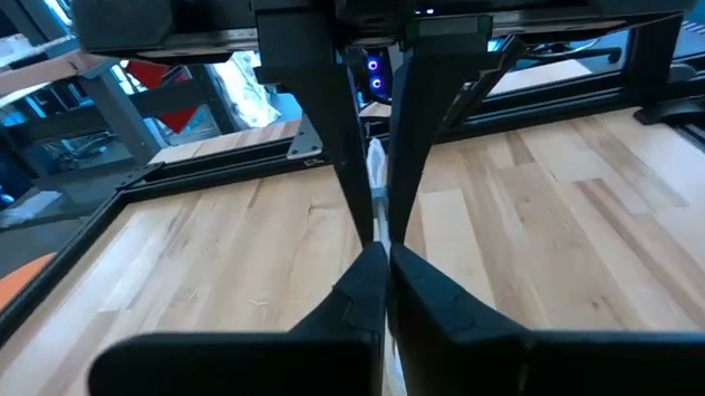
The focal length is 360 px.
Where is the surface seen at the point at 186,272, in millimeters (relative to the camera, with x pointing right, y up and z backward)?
(-185, -84, -403)

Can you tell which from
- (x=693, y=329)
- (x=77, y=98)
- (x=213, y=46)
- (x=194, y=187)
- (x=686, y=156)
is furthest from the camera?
(x=77, y=98)

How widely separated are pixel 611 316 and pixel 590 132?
10.07 inches

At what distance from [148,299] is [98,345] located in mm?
57

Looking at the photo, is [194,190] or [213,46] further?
[194,190]

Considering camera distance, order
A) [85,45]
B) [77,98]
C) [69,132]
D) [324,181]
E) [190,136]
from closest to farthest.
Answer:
1. [85,45]
2. [324,181]
3. [69,132]
4. [77,98]
5. [190,136]

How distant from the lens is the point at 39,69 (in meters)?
0.931

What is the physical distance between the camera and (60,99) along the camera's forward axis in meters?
2.019

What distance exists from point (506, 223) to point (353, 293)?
30.5 cm

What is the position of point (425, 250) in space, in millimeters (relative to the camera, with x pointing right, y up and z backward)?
(69, -49, -339)

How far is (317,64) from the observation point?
11.2 centimetres

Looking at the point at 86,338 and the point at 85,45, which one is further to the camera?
the point at 86,338

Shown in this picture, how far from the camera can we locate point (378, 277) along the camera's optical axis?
80 millimetres

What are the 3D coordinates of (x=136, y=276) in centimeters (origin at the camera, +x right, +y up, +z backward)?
(-25.2, -9.1, -42.0)

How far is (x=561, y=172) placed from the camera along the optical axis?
1.233ft

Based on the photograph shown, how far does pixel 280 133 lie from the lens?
635 mm

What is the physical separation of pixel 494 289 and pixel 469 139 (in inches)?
9.49

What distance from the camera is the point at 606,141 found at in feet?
1.307

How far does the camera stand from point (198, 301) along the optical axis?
36.1 centimetres

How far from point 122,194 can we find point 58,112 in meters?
1.790

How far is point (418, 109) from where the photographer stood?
12.1 centimetres

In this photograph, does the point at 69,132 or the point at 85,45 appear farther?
the point at 69,132

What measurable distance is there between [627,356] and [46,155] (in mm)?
2808
